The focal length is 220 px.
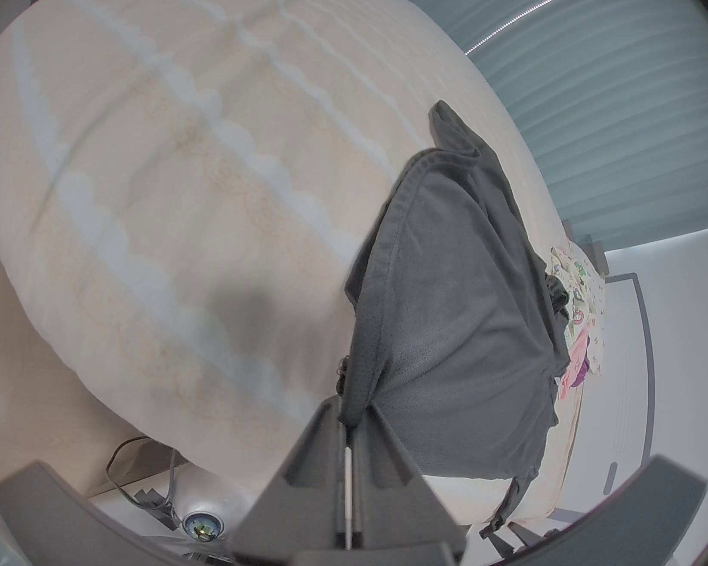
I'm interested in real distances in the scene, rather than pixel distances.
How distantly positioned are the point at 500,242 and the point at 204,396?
26.9 centimetres

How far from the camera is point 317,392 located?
3.86 inches

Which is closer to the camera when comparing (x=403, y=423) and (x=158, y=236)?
(x=158, y=236)

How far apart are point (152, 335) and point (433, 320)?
148mm

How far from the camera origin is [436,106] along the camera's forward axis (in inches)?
8.82

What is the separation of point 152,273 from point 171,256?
0.011 meters

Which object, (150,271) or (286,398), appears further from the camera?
(286,398)

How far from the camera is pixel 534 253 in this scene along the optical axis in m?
0.300

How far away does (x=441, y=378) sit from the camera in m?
0.140

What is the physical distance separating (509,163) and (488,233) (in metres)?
0.369

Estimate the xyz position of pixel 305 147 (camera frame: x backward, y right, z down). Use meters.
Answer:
(-0.117, -0.028, -0.080)

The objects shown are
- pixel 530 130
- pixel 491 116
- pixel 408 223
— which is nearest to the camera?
pixel 408 223

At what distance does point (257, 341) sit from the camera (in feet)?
0.288

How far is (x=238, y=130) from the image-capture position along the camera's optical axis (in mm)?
95

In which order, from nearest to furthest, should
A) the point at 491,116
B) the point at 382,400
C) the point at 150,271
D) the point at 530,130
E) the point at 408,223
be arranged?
the point at 150,271, the point at 382,400, the point at 408,223, the point at 491,116, the point at 530,130

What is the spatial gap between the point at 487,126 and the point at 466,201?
376 mm

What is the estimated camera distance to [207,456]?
6.8 centimetres

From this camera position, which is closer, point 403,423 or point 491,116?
point 403,423

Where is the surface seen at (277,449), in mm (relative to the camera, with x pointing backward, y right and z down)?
(-84, -35, 76)

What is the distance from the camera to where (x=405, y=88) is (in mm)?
202

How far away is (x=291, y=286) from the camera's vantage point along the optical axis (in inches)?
3.98

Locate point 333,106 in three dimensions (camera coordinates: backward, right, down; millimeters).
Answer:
(-135, -14, -127)

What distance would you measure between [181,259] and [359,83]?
0.202 metres
